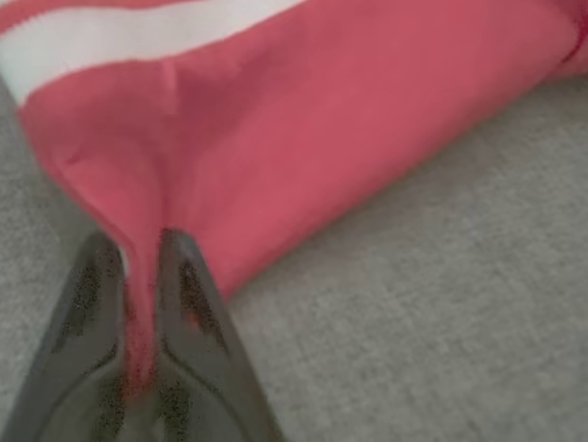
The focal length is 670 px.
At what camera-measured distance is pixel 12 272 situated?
0.293 feet

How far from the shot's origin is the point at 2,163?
99mm

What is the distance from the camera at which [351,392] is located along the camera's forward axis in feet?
0.33

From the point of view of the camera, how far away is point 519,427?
11.0cm
